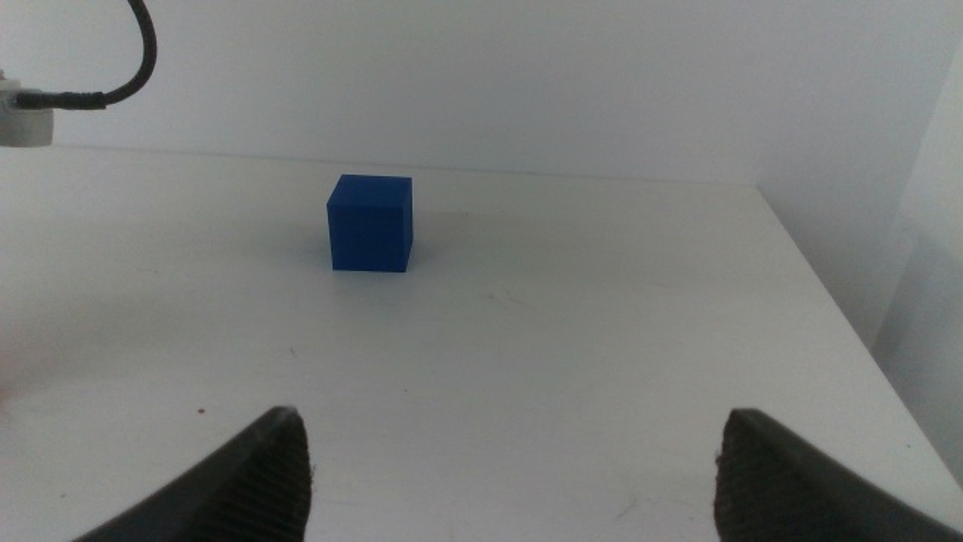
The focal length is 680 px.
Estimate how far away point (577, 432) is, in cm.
34.0
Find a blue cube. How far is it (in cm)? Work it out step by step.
Position in the image: (369, 204)
Edge pixels: (370, 176), (370, 270)
Apparent span = 270 - 176 = 94 px
Real span: about 6.7 cm
Depth = focal length * real span / apparent span = 680 * 6.7 / 94 = 48.5 cm
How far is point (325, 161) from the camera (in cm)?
65.6
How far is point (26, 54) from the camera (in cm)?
62.5
